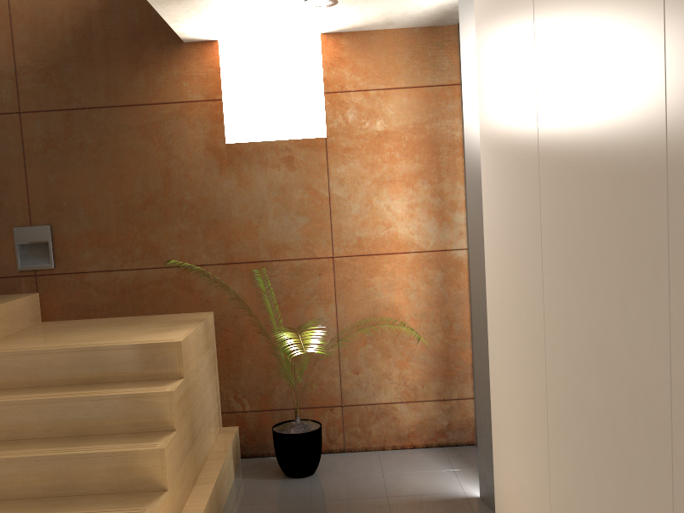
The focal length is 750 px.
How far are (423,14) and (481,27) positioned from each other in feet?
4.83

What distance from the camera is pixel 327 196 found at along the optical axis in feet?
14.8

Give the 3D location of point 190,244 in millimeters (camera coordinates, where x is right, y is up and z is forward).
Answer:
(-909, 71, 4522)

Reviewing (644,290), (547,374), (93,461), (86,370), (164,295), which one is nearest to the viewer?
(644,290)

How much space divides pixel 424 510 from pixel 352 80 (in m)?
2.44

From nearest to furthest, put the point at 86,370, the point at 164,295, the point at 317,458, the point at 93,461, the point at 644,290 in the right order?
1. the point at 644,290
2. the point at 93,461
3. the point at 86,370
4. the point at 317,458
5. the point at 164,295

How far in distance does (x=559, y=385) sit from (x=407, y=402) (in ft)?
8.63

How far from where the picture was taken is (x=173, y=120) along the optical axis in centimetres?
447

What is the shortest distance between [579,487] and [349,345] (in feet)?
8.94

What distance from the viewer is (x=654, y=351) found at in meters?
1.43

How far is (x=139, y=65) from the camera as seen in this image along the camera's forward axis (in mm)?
4447

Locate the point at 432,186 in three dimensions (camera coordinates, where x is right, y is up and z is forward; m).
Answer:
(0.54, 0.41, 4.53)

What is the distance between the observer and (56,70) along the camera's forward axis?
4.44 meters

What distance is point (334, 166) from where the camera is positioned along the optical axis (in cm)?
451

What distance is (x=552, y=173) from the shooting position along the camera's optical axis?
201 cm

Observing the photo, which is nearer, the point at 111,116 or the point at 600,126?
the point at 600,126

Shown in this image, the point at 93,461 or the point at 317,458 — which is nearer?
the point at 93,461

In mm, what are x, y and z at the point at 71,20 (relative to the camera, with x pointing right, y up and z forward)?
(-1588, 1380, 4423)

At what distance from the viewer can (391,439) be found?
182 inches

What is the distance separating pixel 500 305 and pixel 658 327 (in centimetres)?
131

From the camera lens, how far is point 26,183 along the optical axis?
448cm

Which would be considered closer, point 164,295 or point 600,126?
point 600,126

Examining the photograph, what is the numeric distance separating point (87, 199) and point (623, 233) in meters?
3.63
